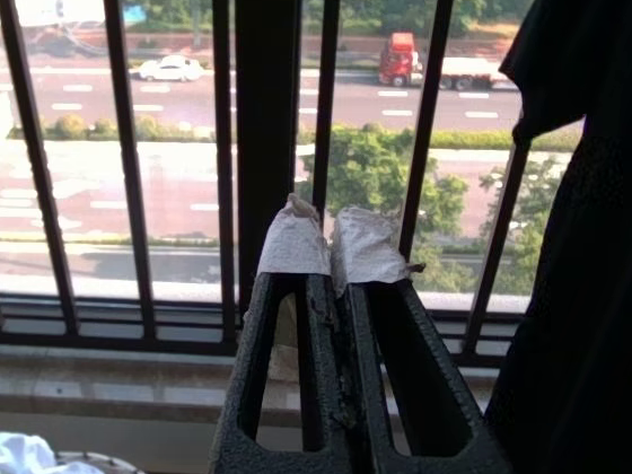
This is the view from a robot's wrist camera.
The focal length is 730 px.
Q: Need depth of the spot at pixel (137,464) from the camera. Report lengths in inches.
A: The spot at pixel (137,464) sits about 50.9 inches away.
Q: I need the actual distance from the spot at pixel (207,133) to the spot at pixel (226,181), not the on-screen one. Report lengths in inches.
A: I get 3.0 inches.
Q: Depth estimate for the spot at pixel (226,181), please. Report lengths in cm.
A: I'd estimate 105.9 centimeters.
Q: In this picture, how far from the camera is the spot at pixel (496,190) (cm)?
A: 106.7 centimeters or so.
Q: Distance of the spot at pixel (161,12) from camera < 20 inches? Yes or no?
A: No
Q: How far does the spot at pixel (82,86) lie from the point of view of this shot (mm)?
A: I'd estimate 959 millimeters.
